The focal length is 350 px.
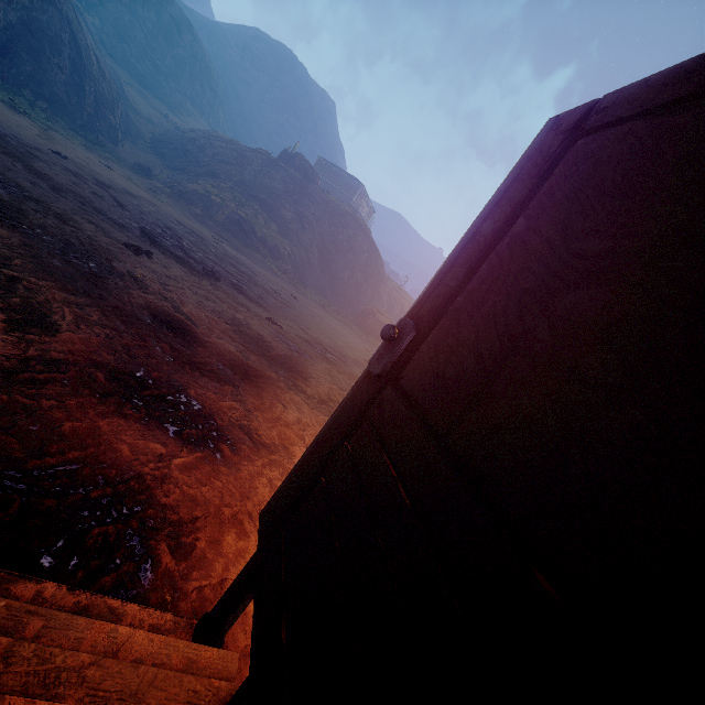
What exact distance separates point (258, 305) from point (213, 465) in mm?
8057

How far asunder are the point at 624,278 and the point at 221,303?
334 inches

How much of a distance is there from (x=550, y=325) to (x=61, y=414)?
134 inches

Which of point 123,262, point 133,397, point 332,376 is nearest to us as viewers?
point 133,397

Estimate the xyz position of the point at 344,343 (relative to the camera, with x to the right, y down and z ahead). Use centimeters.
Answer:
(-36, -41, 1531)

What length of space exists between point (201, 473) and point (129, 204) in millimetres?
12493

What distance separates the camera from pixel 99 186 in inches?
452

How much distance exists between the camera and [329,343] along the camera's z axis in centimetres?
1297

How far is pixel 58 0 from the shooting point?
20.7 meters

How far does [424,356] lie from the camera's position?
1.26m

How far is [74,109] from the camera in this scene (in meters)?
20.8

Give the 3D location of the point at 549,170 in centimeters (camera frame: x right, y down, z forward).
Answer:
(70, -65, 125)

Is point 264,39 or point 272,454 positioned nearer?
point 272,454

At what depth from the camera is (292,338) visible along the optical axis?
9656mm

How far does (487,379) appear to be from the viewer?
940 millimetres

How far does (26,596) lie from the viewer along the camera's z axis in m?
1.61

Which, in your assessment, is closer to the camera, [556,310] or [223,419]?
[556,310]

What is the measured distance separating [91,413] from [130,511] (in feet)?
3.39

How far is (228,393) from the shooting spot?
15.6 feet

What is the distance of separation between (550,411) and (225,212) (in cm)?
2568

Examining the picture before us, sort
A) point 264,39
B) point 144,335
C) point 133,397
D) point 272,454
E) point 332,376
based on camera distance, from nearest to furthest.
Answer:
1. point 133,397
2. point 272,454
3. point 144,335
4. point 332,376
5. point 264,39

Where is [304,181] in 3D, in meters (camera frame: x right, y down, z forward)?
(-4.62, -16.52, 34.00)

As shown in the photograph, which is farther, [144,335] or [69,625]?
[144,335]
